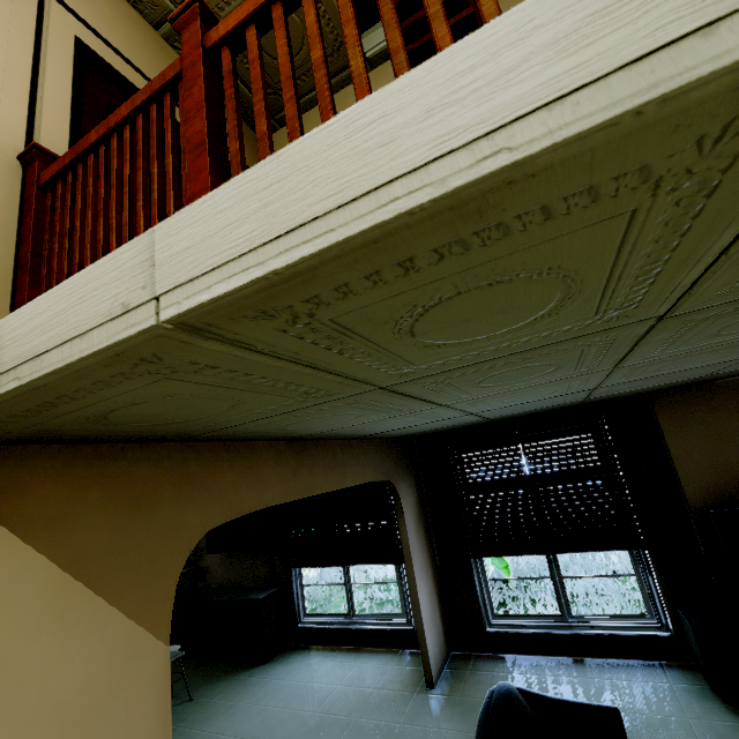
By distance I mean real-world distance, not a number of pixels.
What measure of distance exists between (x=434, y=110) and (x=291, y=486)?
9.03 feet

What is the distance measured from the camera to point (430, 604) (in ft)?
15.1

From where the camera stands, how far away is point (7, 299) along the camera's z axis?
1507 mm

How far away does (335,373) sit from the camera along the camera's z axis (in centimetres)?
124

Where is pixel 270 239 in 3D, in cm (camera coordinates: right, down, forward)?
(-15, -20, 57)

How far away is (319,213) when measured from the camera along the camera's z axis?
1.77 ft

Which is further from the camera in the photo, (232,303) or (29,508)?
(29,508)

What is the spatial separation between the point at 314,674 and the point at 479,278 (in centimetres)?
597

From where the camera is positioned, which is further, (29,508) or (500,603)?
(500,603)

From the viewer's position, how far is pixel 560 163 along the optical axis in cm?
45

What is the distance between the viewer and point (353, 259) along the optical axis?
0.57 meters

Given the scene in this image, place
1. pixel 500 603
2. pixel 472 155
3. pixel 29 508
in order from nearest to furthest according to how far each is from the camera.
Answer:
pixel 472 155, pixel 29 508, pixel 500 603

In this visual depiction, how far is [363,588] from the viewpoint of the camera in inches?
367

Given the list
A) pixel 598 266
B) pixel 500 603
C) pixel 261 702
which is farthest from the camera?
pixel 500 603

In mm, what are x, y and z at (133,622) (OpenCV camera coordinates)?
(-1056, 1133, 1652)

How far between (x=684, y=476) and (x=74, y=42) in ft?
20.6

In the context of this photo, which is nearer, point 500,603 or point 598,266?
point 598,266

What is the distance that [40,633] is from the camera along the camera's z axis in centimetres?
137

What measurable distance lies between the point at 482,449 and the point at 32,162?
499cm

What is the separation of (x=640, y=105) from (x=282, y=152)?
476mm

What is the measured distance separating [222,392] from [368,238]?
2.87ft

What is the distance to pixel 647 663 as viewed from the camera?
3.97 metres

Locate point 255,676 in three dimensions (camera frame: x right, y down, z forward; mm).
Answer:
(-1566, 4220, 5086)
